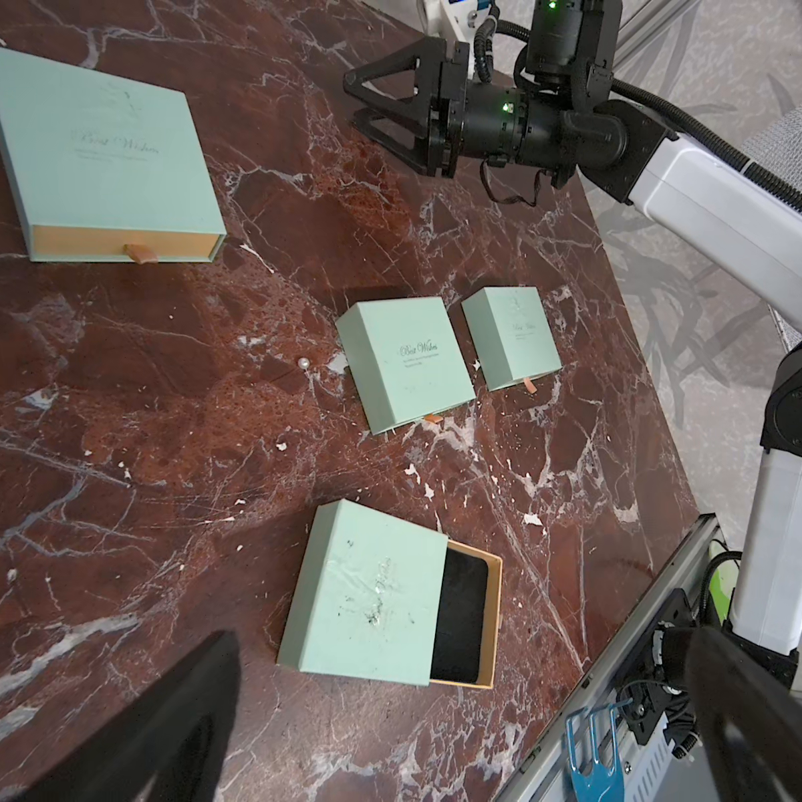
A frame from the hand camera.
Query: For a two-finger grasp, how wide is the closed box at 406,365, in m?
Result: 0.095 metres
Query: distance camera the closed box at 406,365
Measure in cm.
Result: 35.1 centimetres
